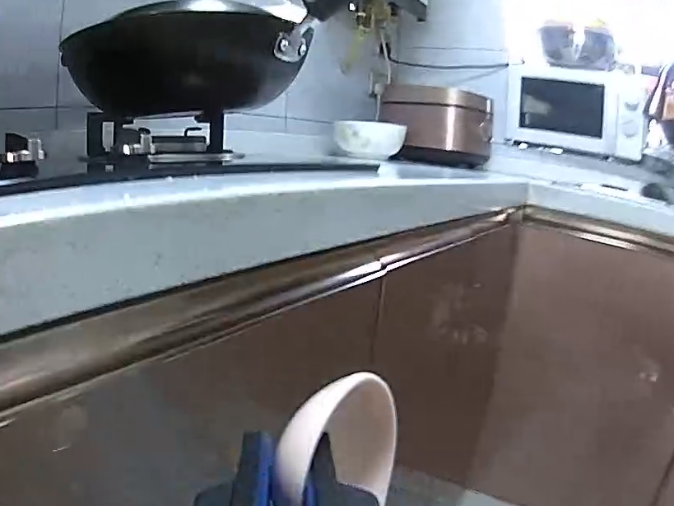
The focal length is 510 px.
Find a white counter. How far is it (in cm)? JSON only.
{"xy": [65, 261], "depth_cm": 19.3}
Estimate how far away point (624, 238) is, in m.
0.782
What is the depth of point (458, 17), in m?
1.332
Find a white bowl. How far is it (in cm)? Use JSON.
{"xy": [369, 139], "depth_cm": 112.7}
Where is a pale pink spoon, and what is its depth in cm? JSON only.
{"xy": [345, 434], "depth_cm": 12.6}
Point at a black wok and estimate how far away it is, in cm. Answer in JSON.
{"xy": [197, 55], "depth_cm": 47.4}
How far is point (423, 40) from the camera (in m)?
1.408
